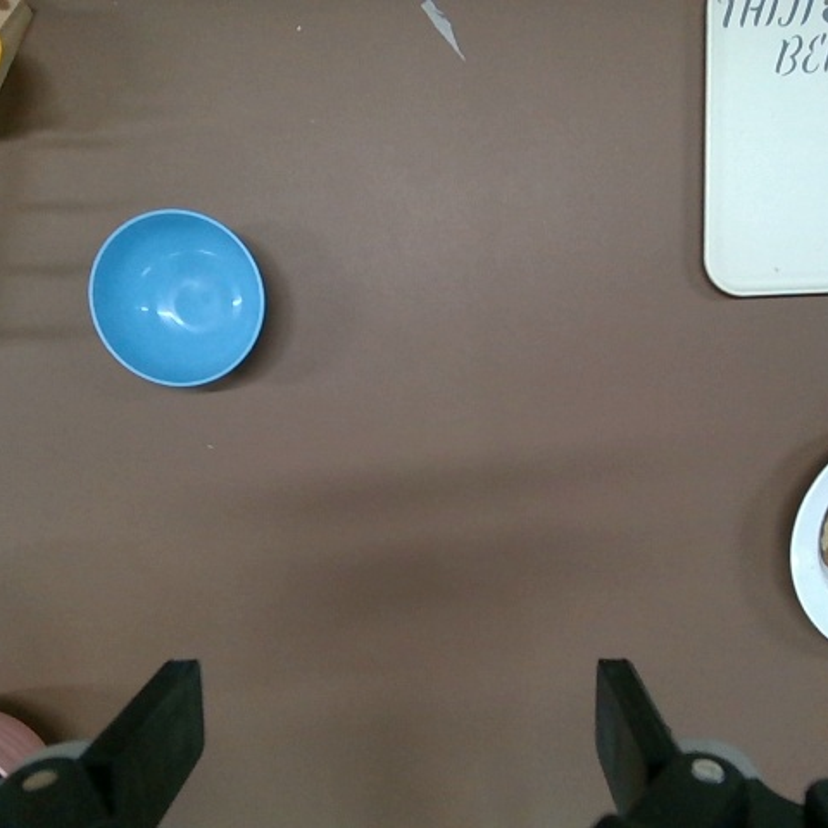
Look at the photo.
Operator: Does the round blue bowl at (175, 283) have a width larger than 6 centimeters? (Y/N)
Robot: Y
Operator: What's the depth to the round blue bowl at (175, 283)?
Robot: Roughly 0.548 meters.
